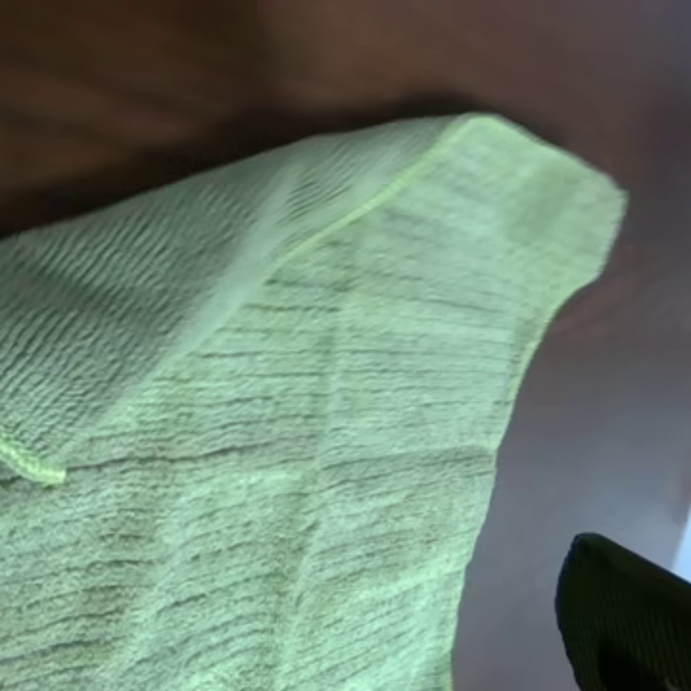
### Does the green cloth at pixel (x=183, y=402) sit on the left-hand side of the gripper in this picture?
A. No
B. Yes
B. Yes

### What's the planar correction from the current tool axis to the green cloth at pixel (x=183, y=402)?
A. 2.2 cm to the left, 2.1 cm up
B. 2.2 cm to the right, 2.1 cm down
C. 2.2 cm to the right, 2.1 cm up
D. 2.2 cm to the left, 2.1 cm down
D. 2.2 cm to the left, 2.1 cm down

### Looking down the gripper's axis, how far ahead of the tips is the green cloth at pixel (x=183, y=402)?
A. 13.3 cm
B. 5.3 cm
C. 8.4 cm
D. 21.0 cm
C. 8.4 cm

